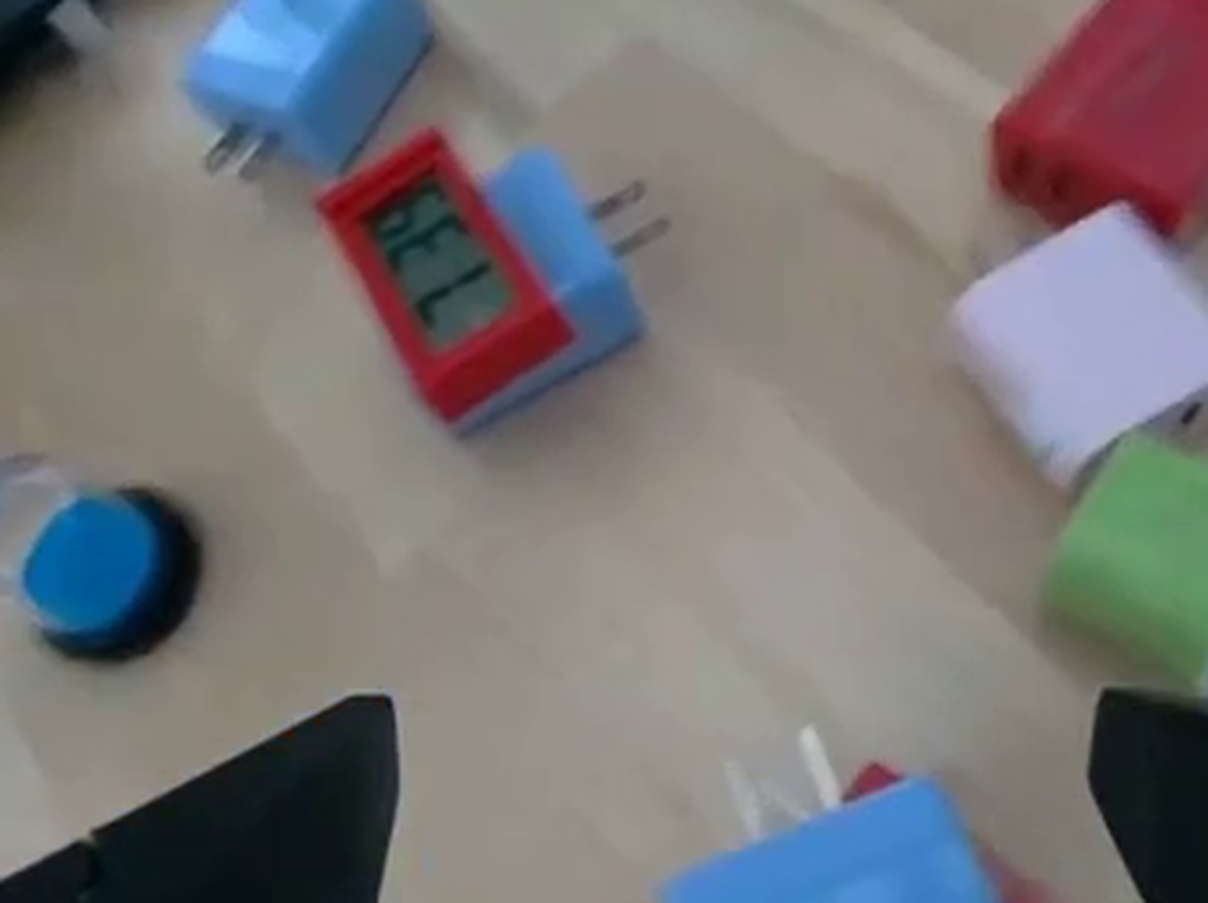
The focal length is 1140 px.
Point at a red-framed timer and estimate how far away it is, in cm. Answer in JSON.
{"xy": [474, 323], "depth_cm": 23.7}
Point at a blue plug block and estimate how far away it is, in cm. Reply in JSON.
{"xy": [537, 204], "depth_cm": 25.7}
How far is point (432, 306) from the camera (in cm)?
24.1
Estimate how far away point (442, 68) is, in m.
0.32
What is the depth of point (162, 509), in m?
0.28
